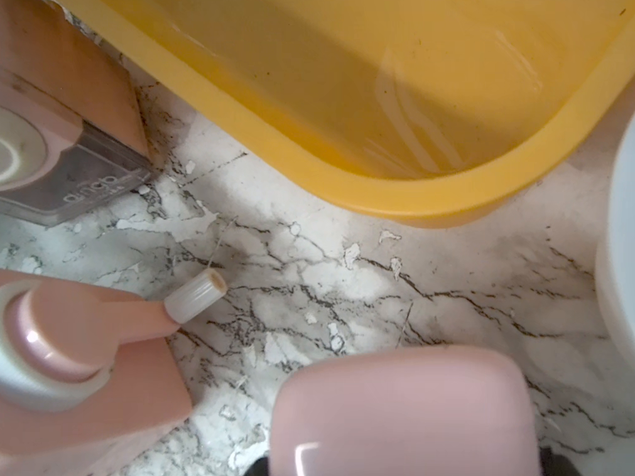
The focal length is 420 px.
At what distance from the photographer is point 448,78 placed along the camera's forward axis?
172mm

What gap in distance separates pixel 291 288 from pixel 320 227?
0.026m

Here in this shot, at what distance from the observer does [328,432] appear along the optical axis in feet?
0.273

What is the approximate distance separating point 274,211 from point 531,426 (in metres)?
0.132

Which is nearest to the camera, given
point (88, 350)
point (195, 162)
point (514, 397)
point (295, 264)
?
point (514, 397)

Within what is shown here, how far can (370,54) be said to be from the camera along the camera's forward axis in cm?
18.8

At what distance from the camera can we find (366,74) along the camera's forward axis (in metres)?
0.187

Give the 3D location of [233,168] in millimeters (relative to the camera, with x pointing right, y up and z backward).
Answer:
(-34, 28, -197)

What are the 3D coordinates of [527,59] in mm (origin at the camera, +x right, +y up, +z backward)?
(87, 69, -161)

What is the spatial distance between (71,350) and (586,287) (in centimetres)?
15.8

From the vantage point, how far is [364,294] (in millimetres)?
163

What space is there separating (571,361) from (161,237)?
0.576 feet

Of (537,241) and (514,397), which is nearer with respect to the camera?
(514,397)

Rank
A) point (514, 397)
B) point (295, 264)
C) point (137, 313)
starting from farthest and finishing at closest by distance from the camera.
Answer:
point (295, 264)
point (137, 313)
point (514, 397)

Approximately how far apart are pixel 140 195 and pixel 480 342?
16.2 cm

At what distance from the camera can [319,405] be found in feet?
0.280

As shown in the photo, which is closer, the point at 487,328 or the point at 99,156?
the point at 487,328

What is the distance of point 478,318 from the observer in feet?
0.480

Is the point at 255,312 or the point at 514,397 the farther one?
the point at 255,312

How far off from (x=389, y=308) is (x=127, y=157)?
0.396 feet

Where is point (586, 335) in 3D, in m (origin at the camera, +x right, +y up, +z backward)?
(0.095, -0.032, -0.132)

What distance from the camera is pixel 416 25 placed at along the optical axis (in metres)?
0.182

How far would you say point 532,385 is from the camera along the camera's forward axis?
0.135 metres
